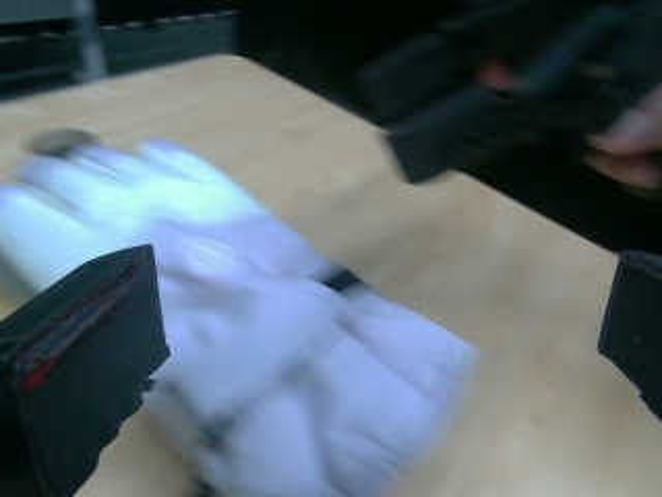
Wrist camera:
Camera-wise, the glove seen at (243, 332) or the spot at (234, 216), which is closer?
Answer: the glove seen at (243, 332)
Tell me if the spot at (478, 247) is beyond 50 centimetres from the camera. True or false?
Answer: false
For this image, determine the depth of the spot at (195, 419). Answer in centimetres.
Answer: 15.7 centimetres
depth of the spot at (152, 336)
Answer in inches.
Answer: 3.2 inches
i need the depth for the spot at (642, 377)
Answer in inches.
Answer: 3.1 inches
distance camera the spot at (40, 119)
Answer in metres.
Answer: 0.387 metres
